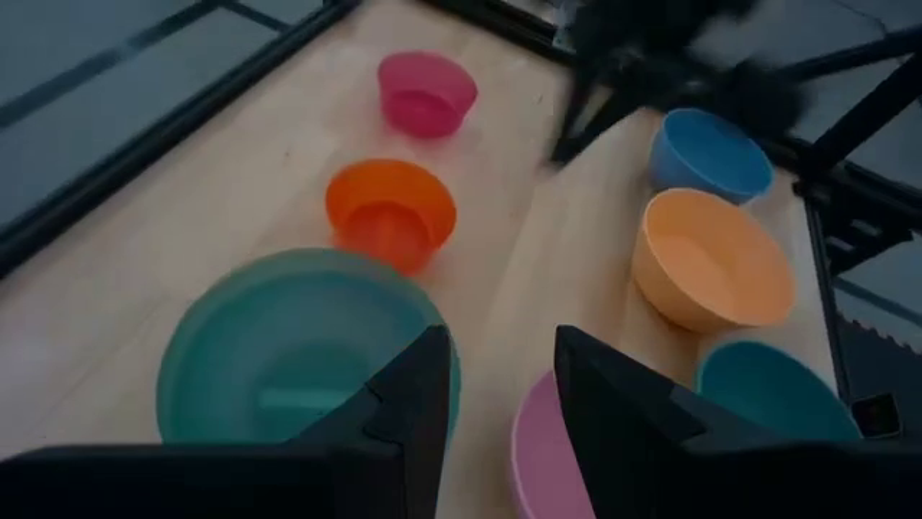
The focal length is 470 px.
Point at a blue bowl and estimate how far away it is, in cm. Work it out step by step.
Location: (709, 159)
Endpoints: (653, 143), (773, 167)
Apparent span = √((773 − 653)² + (167 − 143)²) = 122 px
Actual span ≈ 15.5 cm
Depth = focal length × actual span / apparent span = 470 × 15.5 / 122 = 59.7 cm
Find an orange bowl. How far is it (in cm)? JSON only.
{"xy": [712, 268], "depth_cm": 54.6}
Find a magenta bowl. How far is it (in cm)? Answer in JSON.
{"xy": [549, 489], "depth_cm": 35.5}
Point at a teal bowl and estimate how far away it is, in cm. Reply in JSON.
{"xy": [309, 317], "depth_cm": 32.9}
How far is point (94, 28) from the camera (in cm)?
153.4
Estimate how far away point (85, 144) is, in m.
1.276
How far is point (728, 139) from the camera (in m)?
0.612
